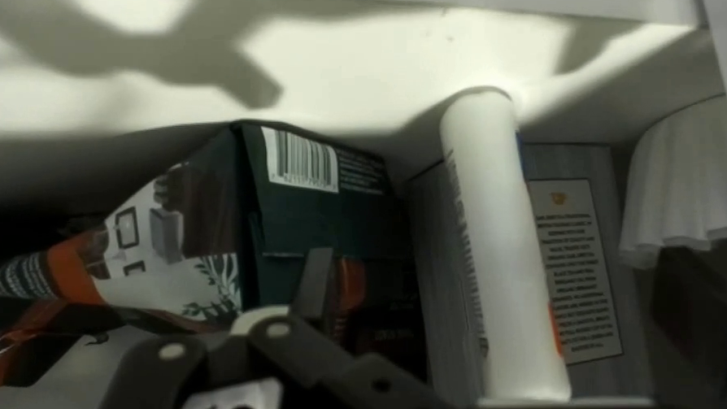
the grey box @ [585, 165] camera depth:
276 millimeters
viewer distance to the bottle @ [506, 246]:
186 millimeters
the shelf @ [348, 50] depth:
151 millimeters
the point at [672, 207] or the point at [80, 129] in front:
the point at [80, 129]
